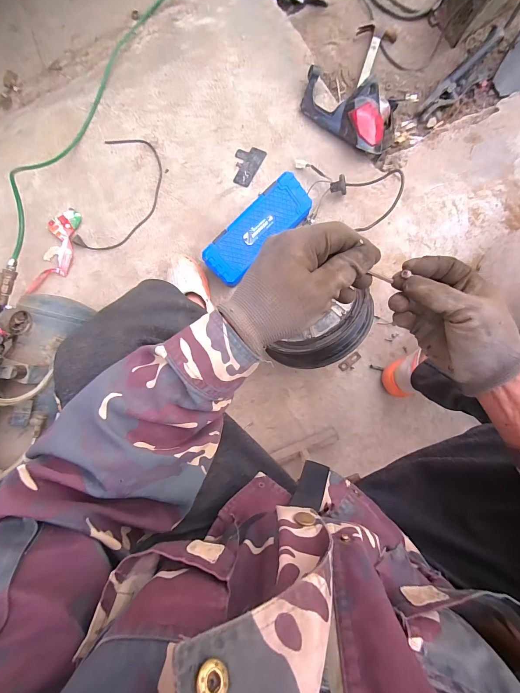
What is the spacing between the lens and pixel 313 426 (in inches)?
30.71

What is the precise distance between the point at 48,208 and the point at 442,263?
3.468 feet

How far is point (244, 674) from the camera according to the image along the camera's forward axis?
0.126m

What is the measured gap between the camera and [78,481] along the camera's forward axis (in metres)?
0.241

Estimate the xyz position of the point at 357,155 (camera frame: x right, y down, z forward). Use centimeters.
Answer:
(27.0, -53.2, 83.8)

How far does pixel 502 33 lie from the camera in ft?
2.882

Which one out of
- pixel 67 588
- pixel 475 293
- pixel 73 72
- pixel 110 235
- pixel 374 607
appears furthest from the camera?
pixel 73 72

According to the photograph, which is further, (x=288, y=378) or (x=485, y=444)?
(x=288, y=378)

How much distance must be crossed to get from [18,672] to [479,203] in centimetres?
106.3

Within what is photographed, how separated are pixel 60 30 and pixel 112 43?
0.646 ft

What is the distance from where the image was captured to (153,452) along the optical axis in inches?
10.03

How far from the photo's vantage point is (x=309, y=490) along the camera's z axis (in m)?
0.343

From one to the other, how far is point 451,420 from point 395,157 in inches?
29.58

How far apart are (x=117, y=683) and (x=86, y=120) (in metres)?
1.228

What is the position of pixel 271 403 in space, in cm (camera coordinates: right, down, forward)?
(3.0, 15.2, 80.0)

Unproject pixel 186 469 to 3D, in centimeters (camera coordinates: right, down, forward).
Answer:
(-7.1, 11.8, 28.8)

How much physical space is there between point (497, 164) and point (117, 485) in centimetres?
107.4

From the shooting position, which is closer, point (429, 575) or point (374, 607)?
point (374, 607)

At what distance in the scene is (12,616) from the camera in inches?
6.96

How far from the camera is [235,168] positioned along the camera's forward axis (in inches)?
33.77

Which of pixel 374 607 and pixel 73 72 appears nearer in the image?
pixel 374 607

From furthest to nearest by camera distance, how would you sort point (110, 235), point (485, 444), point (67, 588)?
1. point (110, 235)
2. point (485, 444)
3. point (67, 588)

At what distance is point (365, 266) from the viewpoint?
25.3 centimetres
